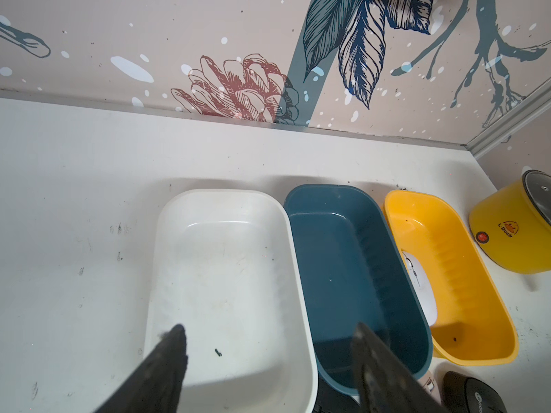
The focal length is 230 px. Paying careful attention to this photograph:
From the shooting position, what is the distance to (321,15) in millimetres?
388

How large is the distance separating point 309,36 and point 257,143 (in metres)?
0.20

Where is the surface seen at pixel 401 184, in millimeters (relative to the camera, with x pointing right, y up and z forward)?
(284, 48, 535)

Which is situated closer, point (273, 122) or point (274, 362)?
point (274, 362)

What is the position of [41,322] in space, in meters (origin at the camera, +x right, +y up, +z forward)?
(-0.250, -0.116, 0.241)

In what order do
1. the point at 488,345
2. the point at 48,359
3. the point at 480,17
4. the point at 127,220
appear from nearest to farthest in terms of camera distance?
1. the point at 48,359
2. the point at 127,220
3. the point at 488,345
4. the point at 480,17

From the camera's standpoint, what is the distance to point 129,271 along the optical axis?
28.9 centimetres

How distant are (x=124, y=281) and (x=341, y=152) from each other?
46.2cm

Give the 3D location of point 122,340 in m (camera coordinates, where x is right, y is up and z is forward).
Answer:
(-0.170, -0.139, 0.254)

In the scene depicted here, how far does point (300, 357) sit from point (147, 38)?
1.581ft

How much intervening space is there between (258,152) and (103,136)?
26.2 centimetres

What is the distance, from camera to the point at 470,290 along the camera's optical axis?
1.338 ft

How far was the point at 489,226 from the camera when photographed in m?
0.48

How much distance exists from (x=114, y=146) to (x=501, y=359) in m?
0.62

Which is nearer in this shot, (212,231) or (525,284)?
(212,231)

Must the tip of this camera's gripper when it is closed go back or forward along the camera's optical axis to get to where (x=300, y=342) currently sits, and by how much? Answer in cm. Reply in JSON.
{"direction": "forward", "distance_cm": 16.5}

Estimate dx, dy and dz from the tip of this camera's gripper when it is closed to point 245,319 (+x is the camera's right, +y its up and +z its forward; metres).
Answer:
(-0.036, -0.087, 0.203)

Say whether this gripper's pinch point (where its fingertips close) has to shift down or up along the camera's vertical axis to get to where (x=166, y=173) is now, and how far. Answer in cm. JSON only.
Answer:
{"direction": "up", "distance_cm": 9.9}

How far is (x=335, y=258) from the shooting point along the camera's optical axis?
15.09 inches

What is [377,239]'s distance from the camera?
14.73 inches

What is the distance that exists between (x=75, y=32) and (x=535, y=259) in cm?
85.3

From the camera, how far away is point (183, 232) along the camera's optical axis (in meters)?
0.33

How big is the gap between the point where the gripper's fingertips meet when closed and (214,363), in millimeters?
221

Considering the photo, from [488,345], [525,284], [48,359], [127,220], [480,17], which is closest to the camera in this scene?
[48,359]

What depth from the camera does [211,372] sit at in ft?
0.86

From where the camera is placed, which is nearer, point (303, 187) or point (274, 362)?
point (274, 362)

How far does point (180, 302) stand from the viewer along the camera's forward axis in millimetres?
287
